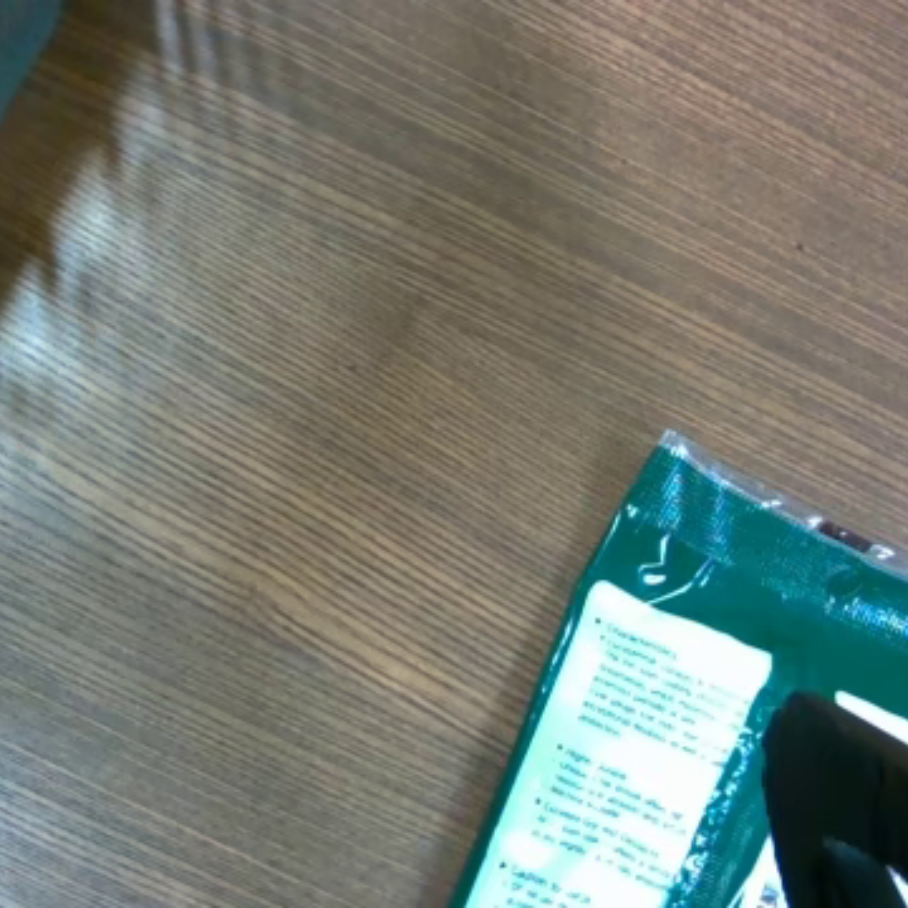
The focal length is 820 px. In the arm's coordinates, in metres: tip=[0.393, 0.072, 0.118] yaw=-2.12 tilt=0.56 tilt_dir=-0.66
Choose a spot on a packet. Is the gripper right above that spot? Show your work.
Packet: at (745, 604)
Going straight down, the gripper lands at: (300, 626)
Gap right in the image ≈ 0.125 m
Gap up in the image ≈ 0.008 m
Image right, in the arm's axes = (cos(yaw), sin(yaw)) = (cos(-2.12), sin(-2.12)) = (-0.522, -0.853)
Image up, in the arm's axes = (-sin(yaw), cos(yaw)) = (0.853, -0.522)
Move = gap right × image right + gap up × image up = 0.125 × (-0.522, -0.853) + 0.008 × (0.853, -0.522) = (-0.058, -0.111) m
Goal = tip + move = (0.393, 0.072) + (-0.058, -0.111) = (0.335, -0.039) m
Length of the move = √((-0.058)² + (-0.111)²) = 0.125 m
Lined up (within 0.02 m)? 0.125 ≥ 0.02, so no
